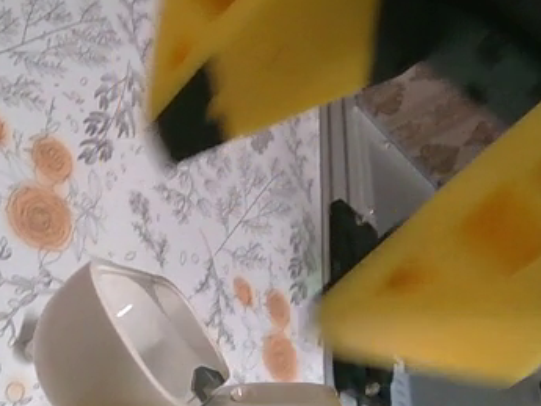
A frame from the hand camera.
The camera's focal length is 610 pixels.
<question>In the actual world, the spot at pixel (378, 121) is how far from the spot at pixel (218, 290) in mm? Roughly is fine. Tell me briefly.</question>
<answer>I'd say 449 millimetres.</answer>
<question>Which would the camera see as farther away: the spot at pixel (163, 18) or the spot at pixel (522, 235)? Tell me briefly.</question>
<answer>That's the spot at pixel (163, 18).</answer>
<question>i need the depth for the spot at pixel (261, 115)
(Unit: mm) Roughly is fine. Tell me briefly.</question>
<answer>I'd estimate 127 millimetres.</answer>
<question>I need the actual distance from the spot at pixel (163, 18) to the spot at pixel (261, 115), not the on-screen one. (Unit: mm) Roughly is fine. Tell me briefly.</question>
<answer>Best guess: 28 millimetres.</answer>
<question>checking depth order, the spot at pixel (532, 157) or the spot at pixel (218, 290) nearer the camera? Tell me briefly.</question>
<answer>That's the spot at pixel (532, 157).</answer>
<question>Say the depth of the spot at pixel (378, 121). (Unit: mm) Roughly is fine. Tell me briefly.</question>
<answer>About 799 millimetres.</answer>
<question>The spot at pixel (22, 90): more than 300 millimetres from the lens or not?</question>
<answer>yep</answer>
